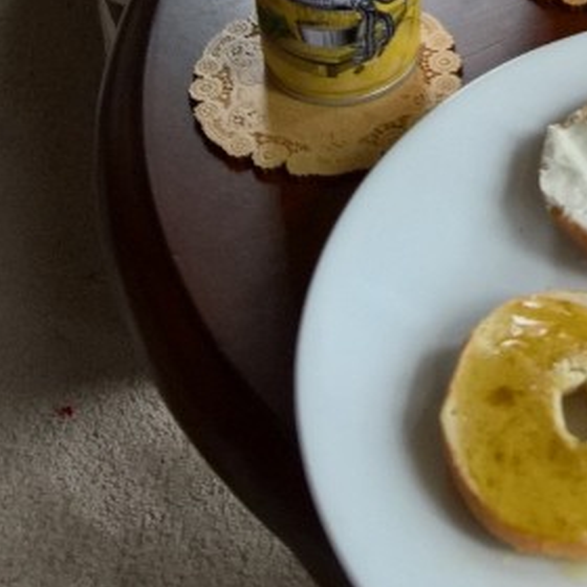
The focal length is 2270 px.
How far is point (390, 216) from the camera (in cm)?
70.9
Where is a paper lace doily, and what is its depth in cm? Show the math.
Position in the image: (311, 124)
Edge pixels: (193, 110), (460, 87)
Size in pixels = sqrt((460 - 193)**2 + (110 - 87)**2) = 268 px
Physical size ~ 9.0 cm
Depth = focal length * physical size / size in pixels = 2270 * 9.0 / 268 = 76.2 cm
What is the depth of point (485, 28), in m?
0.81
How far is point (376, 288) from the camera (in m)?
0.69
